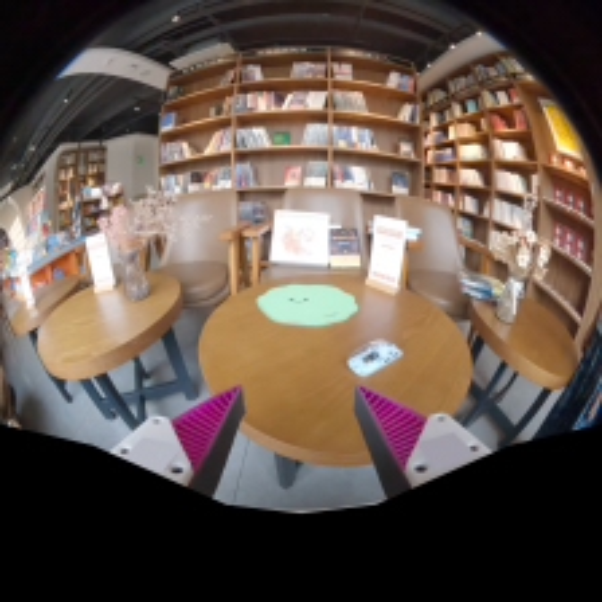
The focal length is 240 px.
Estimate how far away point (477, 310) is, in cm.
58.8
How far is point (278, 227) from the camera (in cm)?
120.8
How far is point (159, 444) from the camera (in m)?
0.07
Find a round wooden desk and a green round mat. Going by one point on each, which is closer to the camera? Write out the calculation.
Round wooden desk: at (270, 377), depth ≈ 37.2 cm
Green round mat: at (307, 305), depth ≈ 59.7 cm
Compare the depths: 37.2 < 59.7
Closer to the camera: round wooden desk
